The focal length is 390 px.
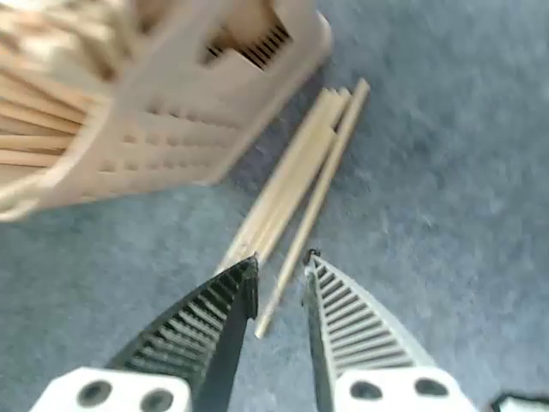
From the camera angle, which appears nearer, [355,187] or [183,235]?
[355,187]

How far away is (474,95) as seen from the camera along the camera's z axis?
23.4 cm

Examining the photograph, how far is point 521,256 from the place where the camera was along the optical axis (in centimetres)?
23.4

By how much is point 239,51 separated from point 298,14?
3.5 cm

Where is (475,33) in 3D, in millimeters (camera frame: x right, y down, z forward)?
(120, -102, 231)

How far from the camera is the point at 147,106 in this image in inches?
5.70

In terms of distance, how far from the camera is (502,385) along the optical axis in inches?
9.59

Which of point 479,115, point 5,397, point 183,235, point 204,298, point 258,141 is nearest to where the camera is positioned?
point 204,298

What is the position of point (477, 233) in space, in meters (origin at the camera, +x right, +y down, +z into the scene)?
(0.125, 0.018, 0.240)

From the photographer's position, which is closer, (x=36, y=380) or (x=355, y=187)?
(x=355, y=187)

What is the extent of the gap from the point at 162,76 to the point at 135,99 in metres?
0.01

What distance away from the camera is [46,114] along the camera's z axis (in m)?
0.19

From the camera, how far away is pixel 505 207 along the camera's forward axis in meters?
0.23

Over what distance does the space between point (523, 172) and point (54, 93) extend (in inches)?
10.19

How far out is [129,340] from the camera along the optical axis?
330 millimetres

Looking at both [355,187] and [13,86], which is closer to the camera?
[13,86]

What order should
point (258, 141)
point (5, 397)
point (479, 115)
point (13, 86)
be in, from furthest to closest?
point (5, 397) > point (258, 141) > point (479, 115) > point (13, 86)

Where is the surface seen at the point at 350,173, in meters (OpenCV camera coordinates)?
(0.051, -0.021, 0.260)

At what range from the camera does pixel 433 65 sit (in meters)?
0.24

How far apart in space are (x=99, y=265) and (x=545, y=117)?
339 millimetres

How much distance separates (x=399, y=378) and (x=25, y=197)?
0.14 metres

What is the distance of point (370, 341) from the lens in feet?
0.30

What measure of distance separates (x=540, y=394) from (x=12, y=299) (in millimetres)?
433
